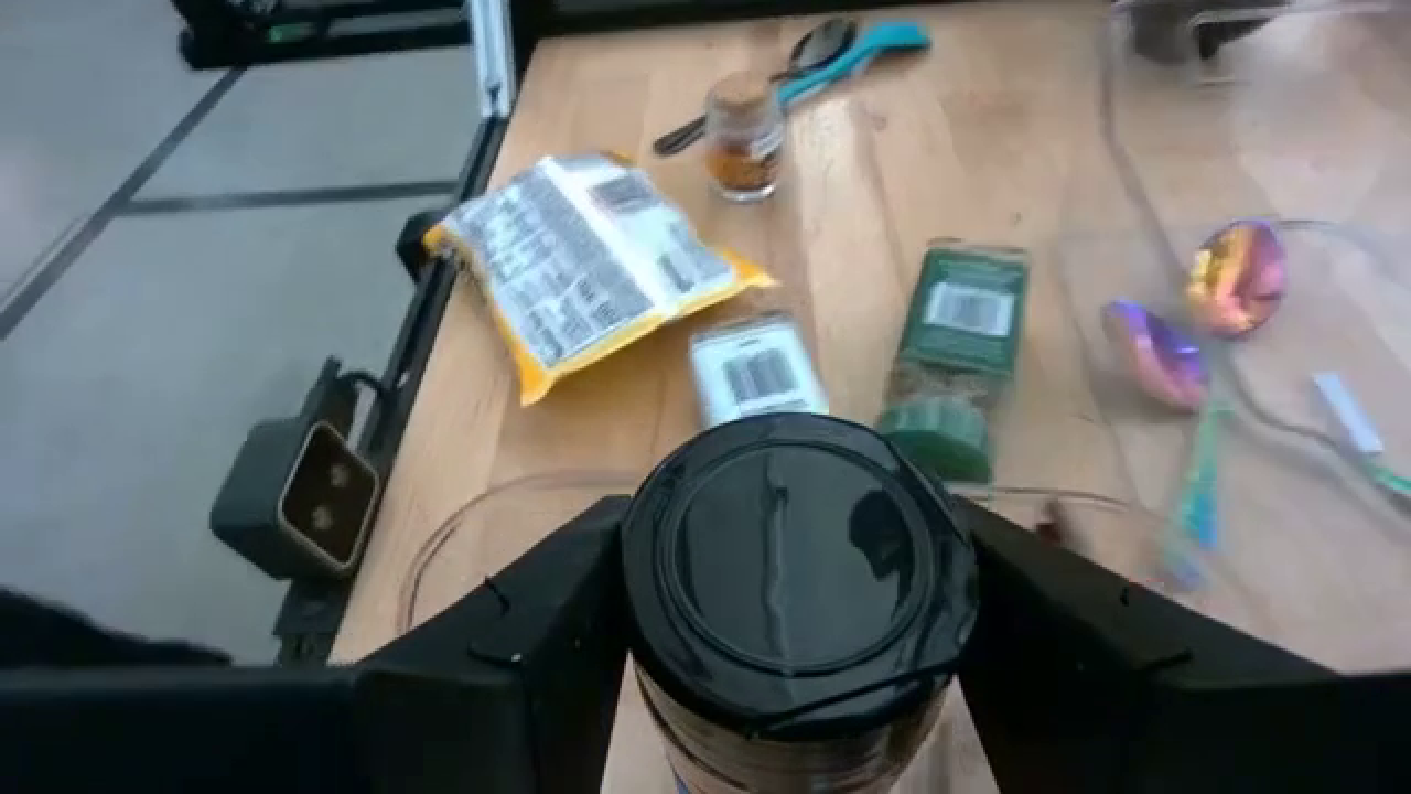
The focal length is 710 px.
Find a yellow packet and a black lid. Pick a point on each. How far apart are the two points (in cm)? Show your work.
Yellow packet: pixel (585, 256), depth ≈ 31.7 cm
Black lid: pixel (801, 554), depth ≈ 8.4 cm
Gap across the image ≈ 10.5 cm
Depth gap = 31.7 - 8.4 = 23.3 cm
Straight-line distance = √(gap across the image² + depth gap²) = √(10.5² + 23.3²) = 25.6 cm
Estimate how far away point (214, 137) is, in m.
2.215
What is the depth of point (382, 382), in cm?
33.6
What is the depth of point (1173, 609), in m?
0.068
